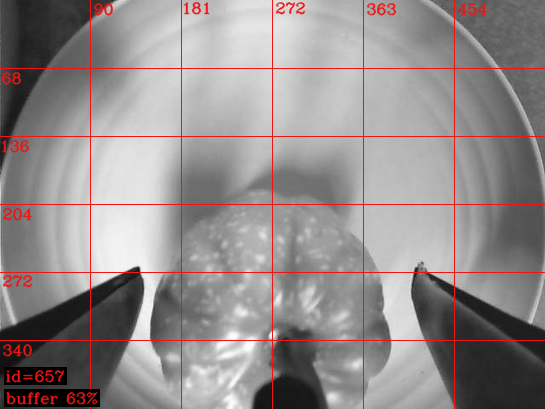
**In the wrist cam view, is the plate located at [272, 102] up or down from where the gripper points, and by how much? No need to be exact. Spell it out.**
Up: five centimetres.

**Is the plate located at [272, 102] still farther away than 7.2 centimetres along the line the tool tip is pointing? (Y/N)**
N.

